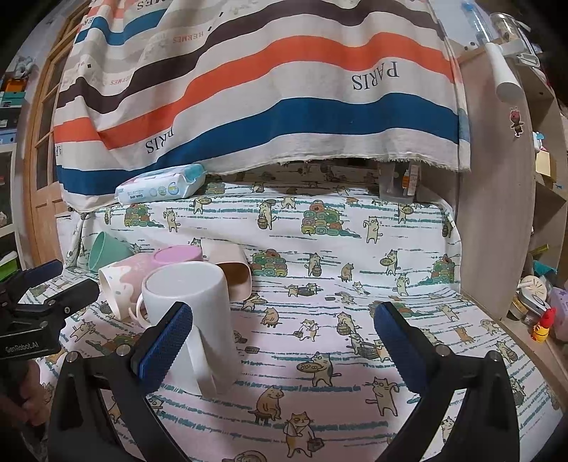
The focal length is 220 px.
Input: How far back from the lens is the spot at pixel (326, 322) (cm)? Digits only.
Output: 27.6
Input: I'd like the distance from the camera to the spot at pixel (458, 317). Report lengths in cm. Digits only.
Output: 25.1
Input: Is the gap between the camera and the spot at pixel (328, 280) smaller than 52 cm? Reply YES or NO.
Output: YES
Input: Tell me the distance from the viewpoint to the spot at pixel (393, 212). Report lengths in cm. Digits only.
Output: 37.6
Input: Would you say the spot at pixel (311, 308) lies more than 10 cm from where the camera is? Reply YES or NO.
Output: YES
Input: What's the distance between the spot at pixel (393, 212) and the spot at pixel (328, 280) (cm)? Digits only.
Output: 17.9
